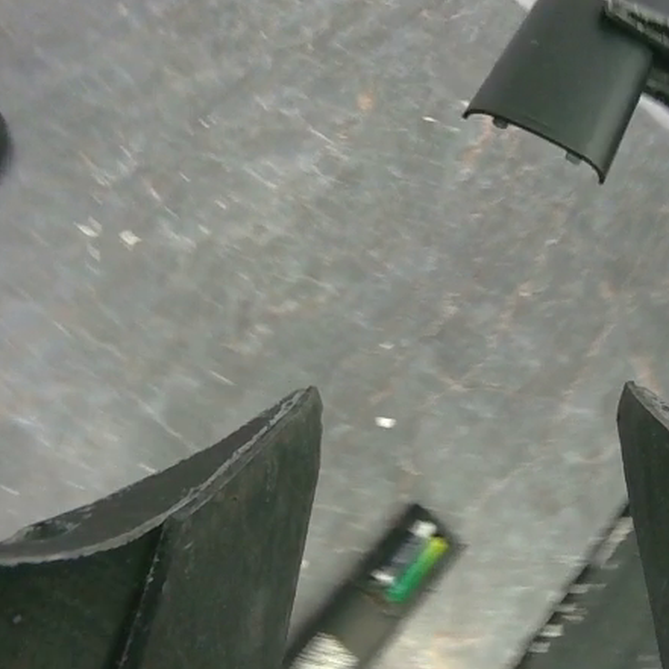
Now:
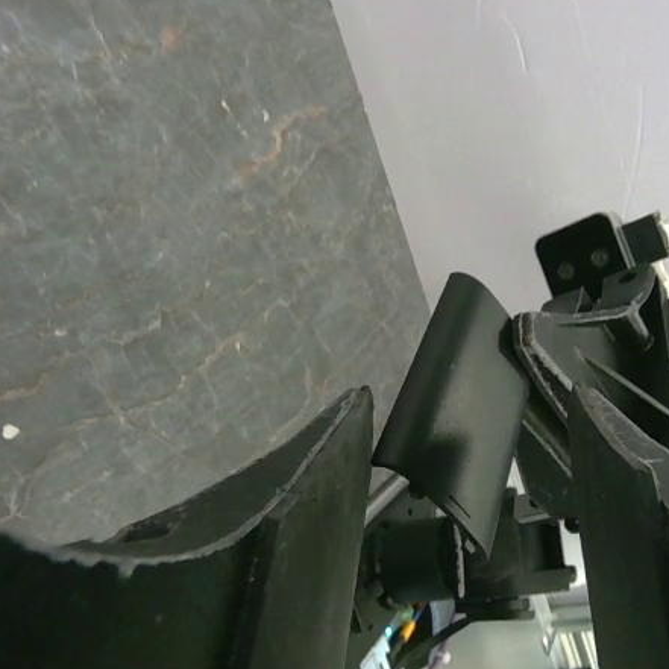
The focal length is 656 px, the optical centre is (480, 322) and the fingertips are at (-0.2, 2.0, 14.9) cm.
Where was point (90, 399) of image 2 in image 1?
[428, 382]
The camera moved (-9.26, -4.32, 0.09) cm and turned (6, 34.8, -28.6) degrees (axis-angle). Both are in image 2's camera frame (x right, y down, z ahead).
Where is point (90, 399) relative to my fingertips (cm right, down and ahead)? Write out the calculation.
Same point in image 1: (428, 382)
Lens distortion: small
Without the rotation = (428, 382) rotated by (-6, -34.8, 28.6) degrees = (-96, 316)
Parallax in x = -96 - 90 = -186 px
Pixels from centre = -96 - 480 = -576 px
Depth = (focal length · move right - pixels from centre · move ahead) / parallax = (656 · (-9.26) - (-576) · 0.09) / (-186) = (-6074.56 - (-51.84)) / (-186) = -6022.72 / (-186) = 32.4 cm
Right of the camera ≈ -19.5 cm
Down from the camera ≈ 3.9 cm
Offset = (right, down, depth) - fingertips = (-19.5, 3.9, 32.4) - (-0.2, 2.0, 14.9) = (-19.3, 1.9, 17.5) cm
Between the fingers? no
